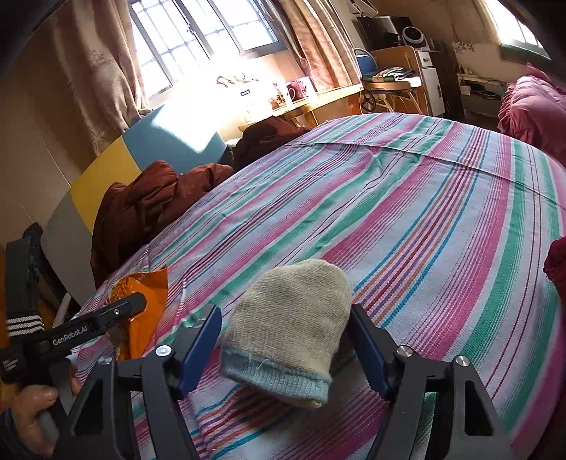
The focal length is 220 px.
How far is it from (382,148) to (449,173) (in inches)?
4.44

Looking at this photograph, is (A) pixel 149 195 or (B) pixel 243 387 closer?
(B) pixel 243 387

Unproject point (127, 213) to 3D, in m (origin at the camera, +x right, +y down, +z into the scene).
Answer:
(-0.287, -0.065, 0.326)

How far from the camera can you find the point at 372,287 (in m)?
0.127

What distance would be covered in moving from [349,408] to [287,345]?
47 mm

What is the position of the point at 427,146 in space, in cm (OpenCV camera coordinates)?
(19.3, -13.6, 21.8)

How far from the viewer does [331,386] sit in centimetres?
9.3

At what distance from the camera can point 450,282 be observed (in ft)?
0.333

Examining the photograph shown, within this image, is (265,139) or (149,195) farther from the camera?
(265,139)

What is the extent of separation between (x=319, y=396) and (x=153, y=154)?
1.000 meters

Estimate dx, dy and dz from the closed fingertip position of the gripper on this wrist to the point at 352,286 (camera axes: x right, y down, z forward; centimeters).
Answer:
(4.5, -1.2, 0.6)

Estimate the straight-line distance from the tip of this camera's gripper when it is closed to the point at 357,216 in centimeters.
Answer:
10.6

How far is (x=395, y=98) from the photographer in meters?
1.246

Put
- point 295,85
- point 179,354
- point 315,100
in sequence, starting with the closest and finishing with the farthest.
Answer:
point 179,354
point 315,100
point 295,85

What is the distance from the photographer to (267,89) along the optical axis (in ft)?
3.380

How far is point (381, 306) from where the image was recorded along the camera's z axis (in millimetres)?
115

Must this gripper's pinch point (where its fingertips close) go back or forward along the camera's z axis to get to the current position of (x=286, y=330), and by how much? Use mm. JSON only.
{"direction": "back", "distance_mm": 40}

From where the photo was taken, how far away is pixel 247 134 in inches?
18.13

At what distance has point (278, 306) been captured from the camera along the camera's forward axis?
96 mm

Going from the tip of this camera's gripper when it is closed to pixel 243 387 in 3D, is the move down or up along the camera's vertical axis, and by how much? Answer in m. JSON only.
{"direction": "down", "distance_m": 0.045}

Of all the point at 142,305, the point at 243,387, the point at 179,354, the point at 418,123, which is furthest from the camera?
the point at 418,123

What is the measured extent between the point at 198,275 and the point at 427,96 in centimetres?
203.6

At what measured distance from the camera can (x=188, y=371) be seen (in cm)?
6.7

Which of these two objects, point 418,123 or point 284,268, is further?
point 418,123

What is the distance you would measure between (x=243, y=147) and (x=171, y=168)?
6.94 inches

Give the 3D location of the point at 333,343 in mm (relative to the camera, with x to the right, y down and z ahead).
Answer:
(23, 42, 89)

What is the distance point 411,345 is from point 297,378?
0.060m
